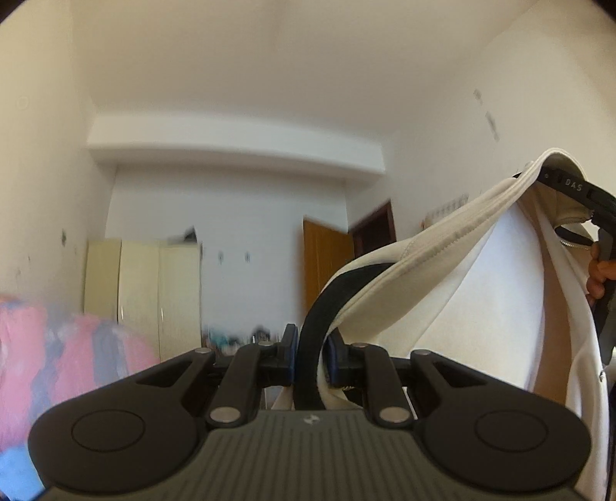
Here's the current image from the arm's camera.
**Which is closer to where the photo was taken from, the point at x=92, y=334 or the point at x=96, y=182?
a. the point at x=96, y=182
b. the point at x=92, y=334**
b

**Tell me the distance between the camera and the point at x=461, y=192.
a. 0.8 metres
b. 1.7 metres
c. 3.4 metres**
b

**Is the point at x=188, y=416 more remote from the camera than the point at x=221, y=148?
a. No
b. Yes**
a

